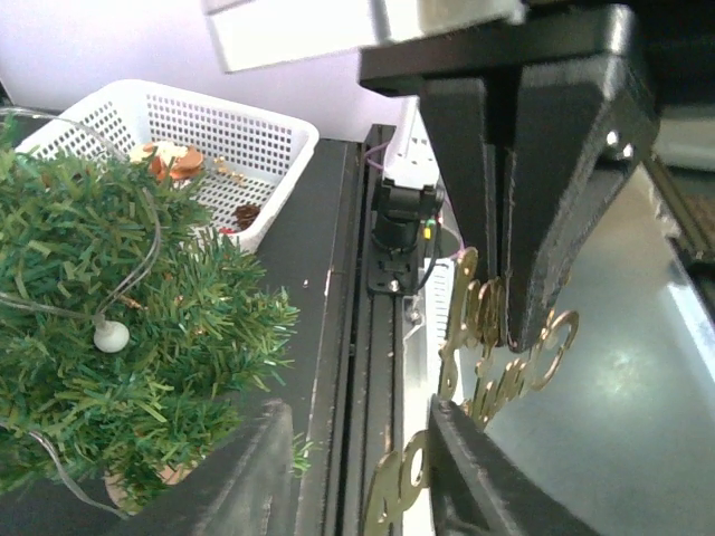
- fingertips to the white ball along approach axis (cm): 10.4
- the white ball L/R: left
